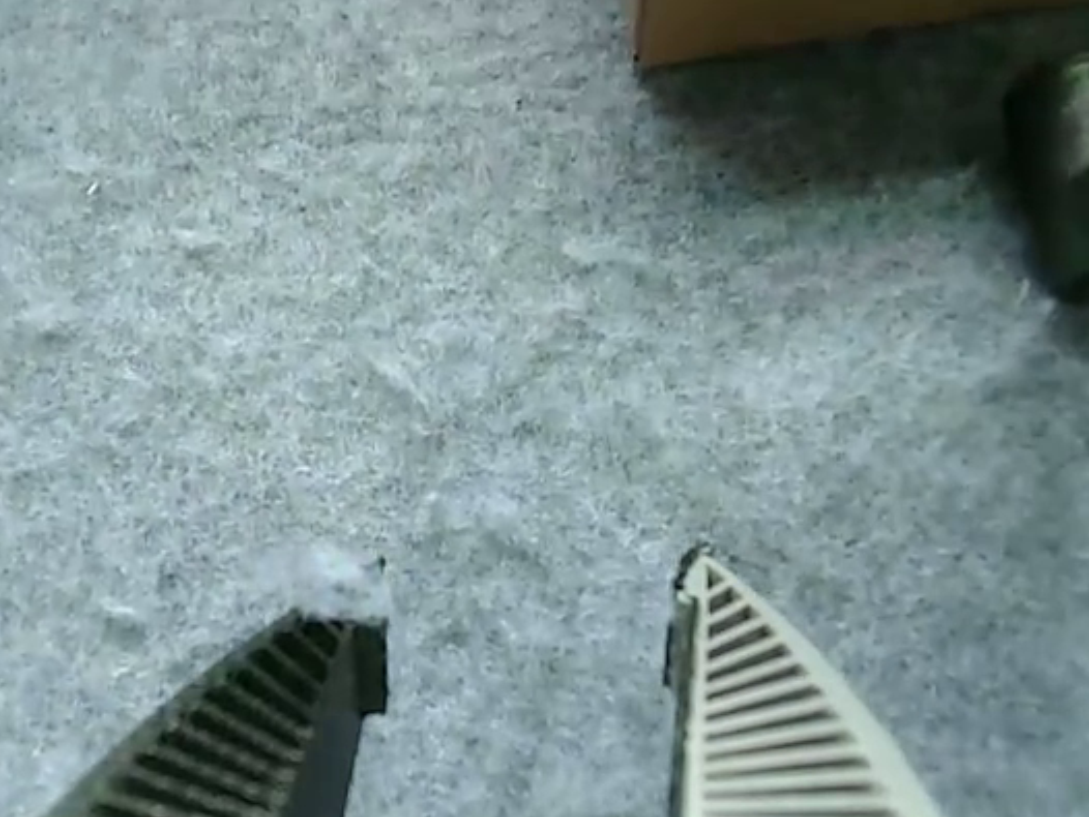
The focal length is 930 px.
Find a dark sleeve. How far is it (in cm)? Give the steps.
Location: (1065, 162)
Edges: (1051, 61), (1051, 288)
Size in the image = 288 - 61 = 227 px
Real size ~ 3.6 cm
Depth = focal length * real size / size in the image = 930 * 3.6 / 227 = 14.7 cm
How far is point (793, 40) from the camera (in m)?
0.163
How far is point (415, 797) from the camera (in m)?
0.146
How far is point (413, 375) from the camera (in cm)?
16.3
